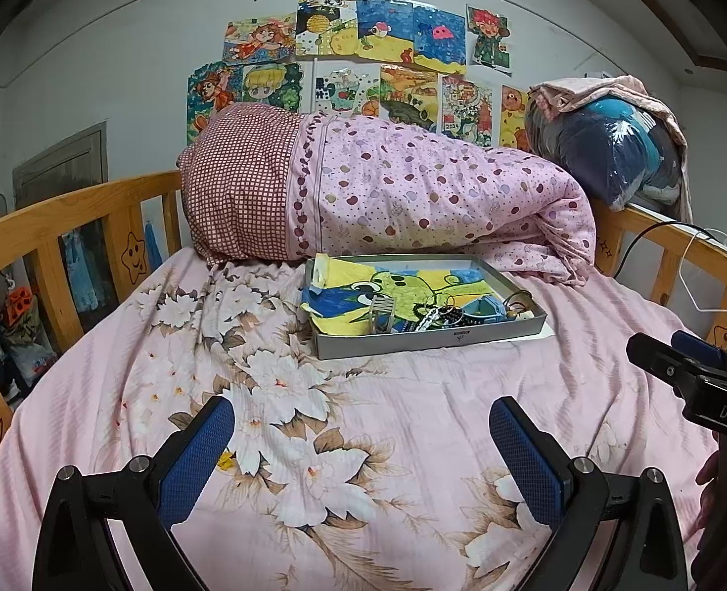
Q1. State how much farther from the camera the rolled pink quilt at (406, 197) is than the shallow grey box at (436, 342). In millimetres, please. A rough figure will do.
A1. Roughly 161 mm.

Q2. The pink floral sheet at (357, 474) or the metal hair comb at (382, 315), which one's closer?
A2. Looks like the pink floral sheet.

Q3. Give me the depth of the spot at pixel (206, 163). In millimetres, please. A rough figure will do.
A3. The spot at pixel (206, 163) sits about 541 mm away.

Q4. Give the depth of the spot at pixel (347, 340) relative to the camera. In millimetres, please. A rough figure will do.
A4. Estimated at 347 mm.

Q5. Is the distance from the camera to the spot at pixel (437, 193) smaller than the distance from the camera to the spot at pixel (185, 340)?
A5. no

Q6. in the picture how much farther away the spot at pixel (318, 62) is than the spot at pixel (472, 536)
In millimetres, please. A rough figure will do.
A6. Roughly 811 mm.

